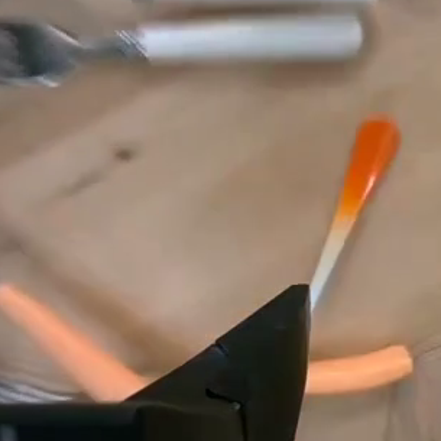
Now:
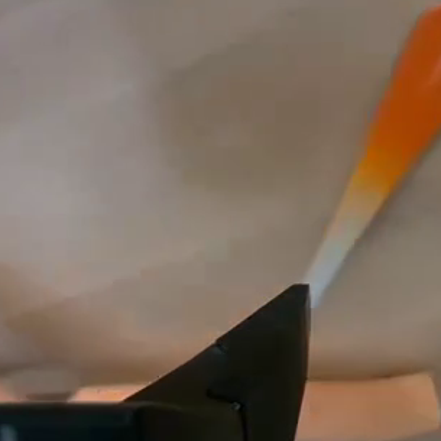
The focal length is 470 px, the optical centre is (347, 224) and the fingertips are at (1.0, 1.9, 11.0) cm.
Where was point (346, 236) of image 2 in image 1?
[335, 250]
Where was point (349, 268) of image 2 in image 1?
[338, 271]
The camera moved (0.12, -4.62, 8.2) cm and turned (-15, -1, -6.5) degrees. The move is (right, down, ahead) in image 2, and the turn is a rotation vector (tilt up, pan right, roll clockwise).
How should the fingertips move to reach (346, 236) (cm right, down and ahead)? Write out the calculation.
In image 1: (335, 250)
Lens distortion: small
With the camera's turn undone = (335, 250) rotated by (15, 1, 6.5) degrees = (347, 125)
Shift in y = 125 - 236 = -111 px
Pixels from centre = 125 - 224 = -99 px
Depth = (focal length * move down - pixels from centre * move ahead) / shift = (470 * (-4.62) - (-99) * 8.2) / (-111) = (-2171.4 - (-811.8)) / (-111) = -1359.6 / (-111) = 12.2 cm
Right of the camera = (x - centre x) * depth / focal length = (346 - 347) * 12.2 / 470 = 0.0 cm
Down from the camera = (y - centre y) * depth / focal length = (236 - 224) * 12.2 / 470 = 0.3 cm
Offset = (right, down, depth) - fingertips = (0.0, 0.3, 12.2) - (1.0, 1.9, 11.0) = (-1.0, -1.6, 1.2) cm
Between the fingers? no
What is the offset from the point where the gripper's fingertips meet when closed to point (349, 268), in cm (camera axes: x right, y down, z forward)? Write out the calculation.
In image 1: (338, 271)
Lens distortion: small
With the camera's turn undone = (338, 271) rotated by (15, 1, 6.5) degrees = (348, 147)
Shift in y = 147 - 268 = -121 px
Pixels from centre = 147 - 224 = -77 px
Depth = (focal length * move down - pixels from centre * move ahead) / shift = (470 * (-4.62) - (-77) * 8.2) / (-121) = (-2171.4 - (-631.4)) / (-121) = -1540 / (-121) = 12.7 cm
Right of the camera = (x - centre x) * depth / focal length = (349 - 347) * 12.7 / 470 = 0.1 cm
Down from the camera = (y - centre y) * depth / focal length = (268 - 224) * 12.7 / 470 = 1.2 cm
Offset = (right, down, depth) - fingertips = (0.1, 1.2, 12.7) - (1.0, 1.9, 11.0) = (-0.9, -0.7, 1.7) cm
Between the fingers? no
